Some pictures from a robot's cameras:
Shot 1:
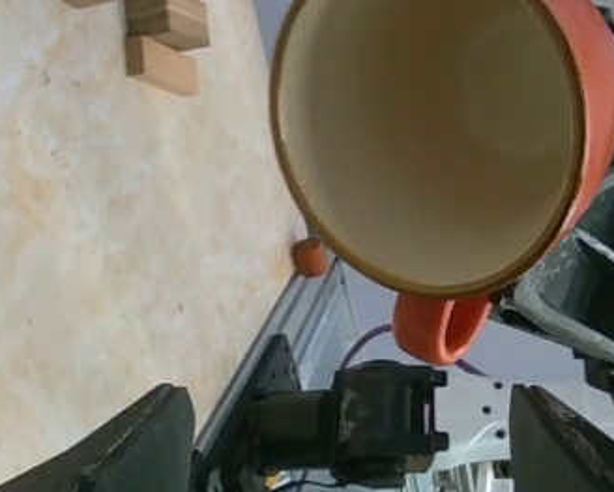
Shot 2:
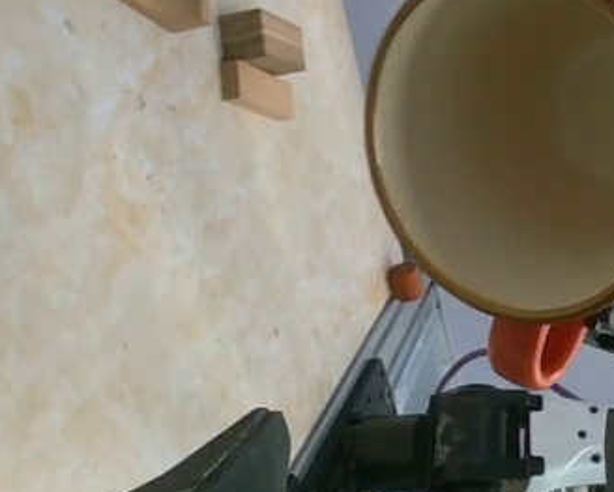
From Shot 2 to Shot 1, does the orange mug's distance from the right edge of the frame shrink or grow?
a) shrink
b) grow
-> b
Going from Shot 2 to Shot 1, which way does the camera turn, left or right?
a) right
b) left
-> a
